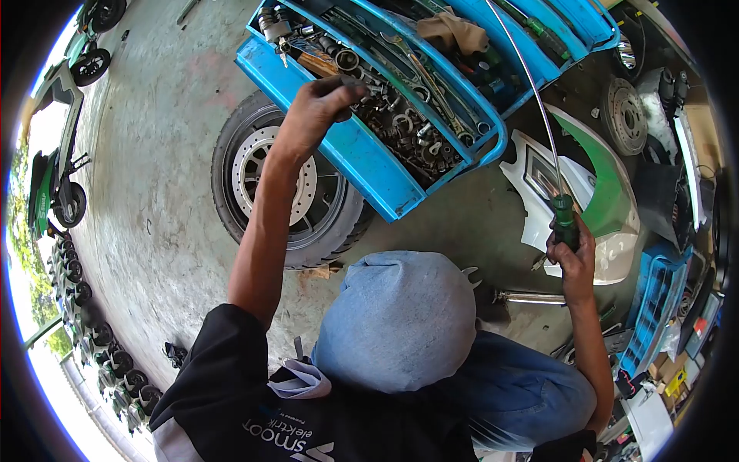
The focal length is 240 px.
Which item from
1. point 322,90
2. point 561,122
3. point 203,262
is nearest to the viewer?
point 322,90

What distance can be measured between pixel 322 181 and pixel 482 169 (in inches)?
14.23

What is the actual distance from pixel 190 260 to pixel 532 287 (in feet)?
3.788

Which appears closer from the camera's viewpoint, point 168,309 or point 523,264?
point 523,264

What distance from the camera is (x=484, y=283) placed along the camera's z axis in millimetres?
535

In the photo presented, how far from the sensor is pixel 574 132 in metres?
0.317

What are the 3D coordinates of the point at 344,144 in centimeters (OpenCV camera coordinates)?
(-4.5, -14.8, 39.5)

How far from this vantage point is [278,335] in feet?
2.353

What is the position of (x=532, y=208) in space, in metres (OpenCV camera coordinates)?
(0.364, -0.047, 0.444)

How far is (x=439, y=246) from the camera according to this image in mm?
551

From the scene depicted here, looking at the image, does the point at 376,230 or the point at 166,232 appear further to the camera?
the point at 166,232

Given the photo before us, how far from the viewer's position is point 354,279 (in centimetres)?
21.4

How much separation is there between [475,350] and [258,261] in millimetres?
429

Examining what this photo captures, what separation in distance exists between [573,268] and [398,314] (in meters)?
0.227

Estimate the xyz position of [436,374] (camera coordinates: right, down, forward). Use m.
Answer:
(0.053, 0.117, 0.161)

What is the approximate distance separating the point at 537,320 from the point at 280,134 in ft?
2.542

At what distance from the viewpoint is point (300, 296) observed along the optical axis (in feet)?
2.133

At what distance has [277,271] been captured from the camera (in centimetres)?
31.9

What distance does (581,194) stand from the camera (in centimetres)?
32.2

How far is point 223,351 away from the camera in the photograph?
0.672 ft

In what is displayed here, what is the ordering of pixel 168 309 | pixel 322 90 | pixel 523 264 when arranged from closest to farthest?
1. pixel 322 90
2. pixel 523 264
3. pixel 168 309

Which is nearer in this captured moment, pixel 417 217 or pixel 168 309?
pixel 417 217

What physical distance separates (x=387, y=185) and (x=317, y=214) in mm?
202
